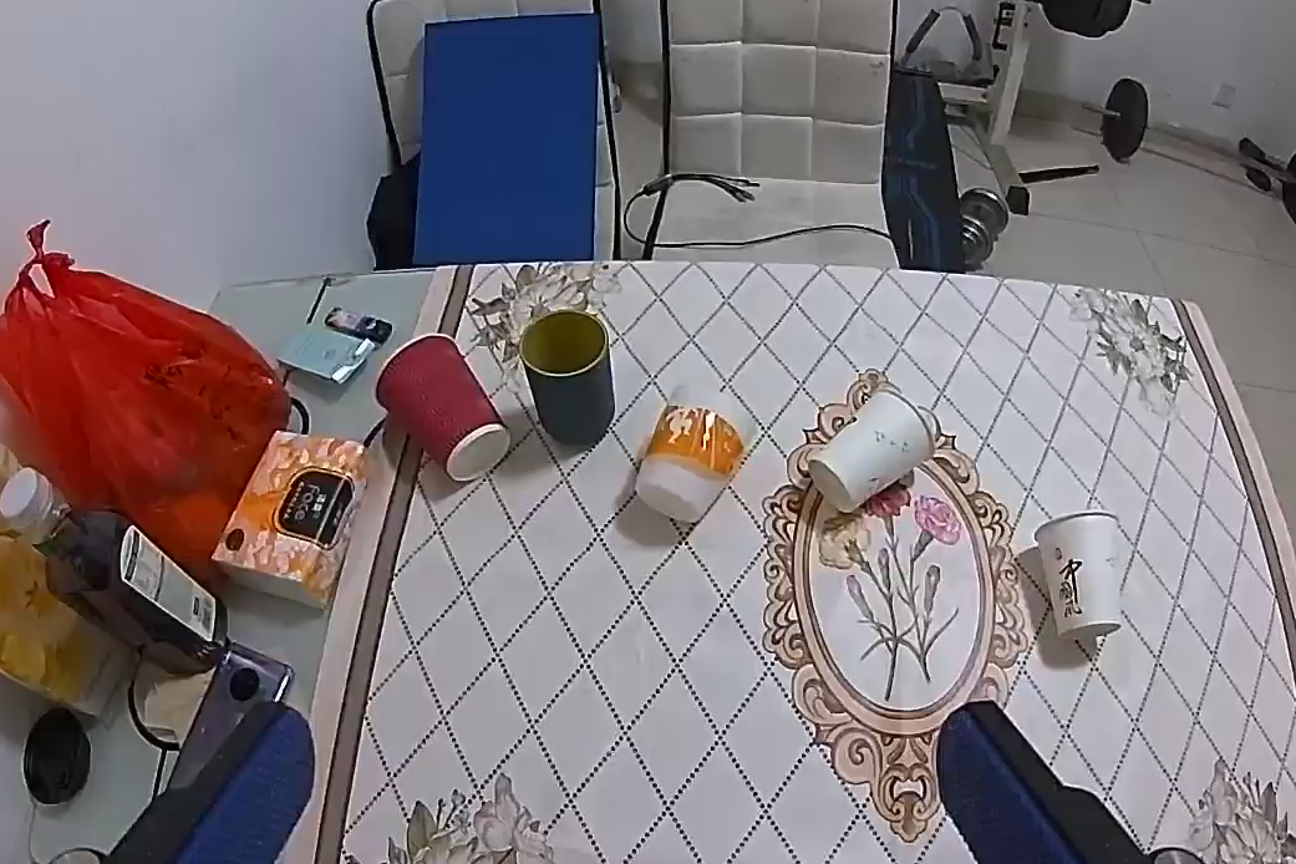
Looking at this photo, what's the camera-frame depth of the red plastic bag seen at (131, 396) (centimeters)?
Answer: Approximately 51.9 cm.
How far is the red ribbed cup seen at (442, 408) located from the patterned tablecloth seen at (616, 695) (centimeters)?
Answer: It's about 26.3 cm.
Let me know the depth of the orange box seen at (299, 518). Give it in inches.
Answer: It's roughly 22.5 in from the lens.
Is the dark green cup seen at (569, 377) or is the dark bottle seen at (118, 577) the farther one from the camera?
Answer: The dark green cup sits farther back.
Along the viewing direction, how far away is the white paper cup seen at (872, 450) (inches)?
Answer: Around 22.1 in.
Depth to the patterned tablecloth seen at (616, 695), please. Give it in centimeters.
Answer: Maybe 53.5 cm.
